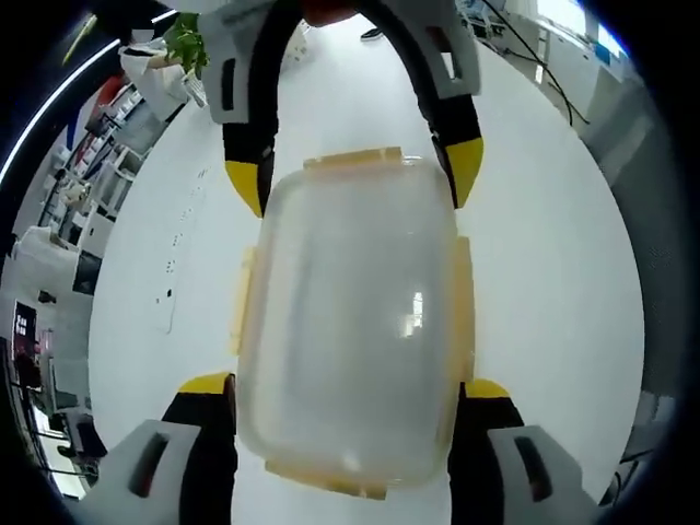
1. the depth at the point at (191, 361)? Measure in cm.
approximately 20.1 cm
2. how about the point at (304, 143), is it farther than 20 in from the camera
no
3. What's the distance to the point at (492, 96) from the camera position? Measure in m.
approximately 0.206 m
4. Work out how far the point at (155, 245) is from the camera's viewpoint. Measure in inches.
approximately 11.7 in
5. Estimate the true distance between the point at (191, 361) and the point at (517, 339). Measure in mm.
approximately 308 mm
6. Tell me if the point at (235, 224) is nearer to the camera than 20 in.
yes
